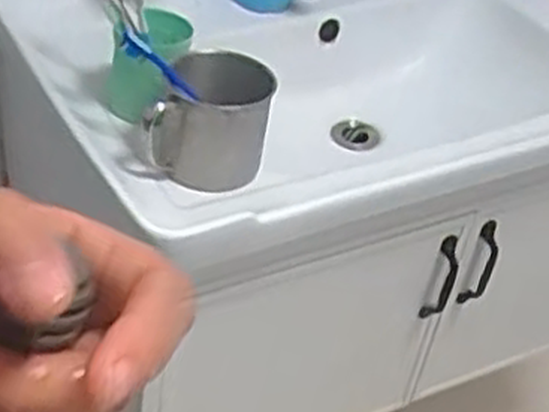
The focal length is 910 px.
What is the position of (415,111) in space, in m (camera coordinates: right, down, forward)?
(0.178, -0.121, 1.212)

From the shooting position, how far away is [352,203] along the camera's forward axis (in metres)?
0.833

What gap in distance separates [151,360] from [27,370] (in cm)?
3.8

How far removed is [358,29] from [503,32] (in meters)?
0.186

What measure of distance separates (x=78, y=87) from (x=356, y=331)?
42.3 centimetres

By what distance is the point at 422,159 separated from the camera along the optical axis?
890 millimetres

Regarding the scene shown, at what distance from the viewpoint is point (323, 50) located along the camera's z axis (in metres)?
1.158

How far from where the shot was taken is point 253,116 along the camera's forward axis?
32.88 inches

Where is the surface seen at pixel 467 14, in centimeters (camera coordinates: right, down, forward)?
(24.0, -24.1, 119.9)

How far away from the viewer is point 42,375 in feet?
0.779

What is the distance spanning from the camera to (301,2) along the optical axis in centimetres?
112.2

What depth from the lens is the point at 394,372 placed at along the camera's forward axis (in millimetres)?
1103

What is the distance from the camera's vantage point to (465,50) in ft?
3.870

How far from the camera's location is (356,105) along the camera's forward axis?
1206 mm

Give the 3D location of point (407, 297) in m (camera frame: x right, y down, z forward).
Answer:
(0.146, 0.103, 1.041)

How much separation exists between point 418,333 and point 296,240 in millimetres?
309
